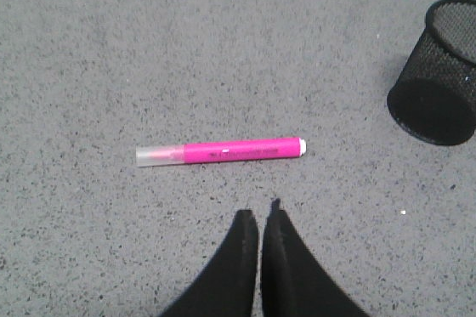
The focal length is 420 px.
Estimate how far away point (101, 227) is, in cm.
28.5
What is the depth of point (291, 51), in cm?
42.8
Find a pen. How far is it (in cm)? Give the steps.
Position in the image: (231, 150)
Edges: (136, 156), (305, 146)
Apparent size = sqrt((305 - 136)**2 + (156 - 146)**2) = 169 px
Actual size ~ 13.1 cm
Distance from the camera = focal length * actual size / apparent size = 420 * 13.1 / 169 = 32.6 cm
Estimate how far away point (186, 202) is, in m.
0.305
